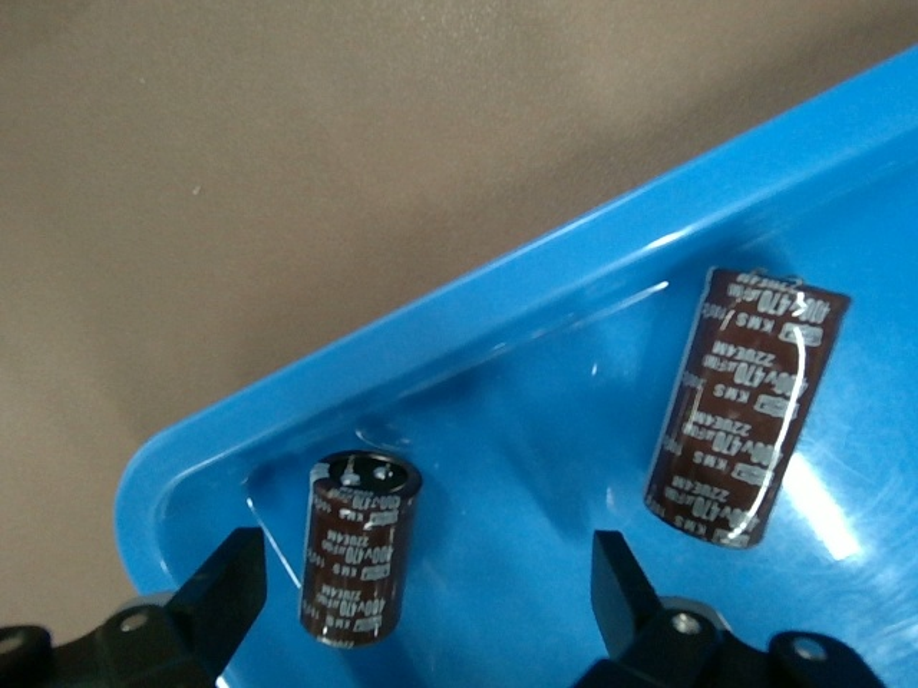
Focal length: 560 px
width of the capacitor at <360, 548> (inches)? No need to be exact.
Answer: 1
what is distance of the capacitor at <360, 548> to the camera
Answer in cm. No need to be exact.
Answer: 14
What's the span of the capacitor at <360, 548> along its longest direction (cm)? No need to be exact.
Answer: 5
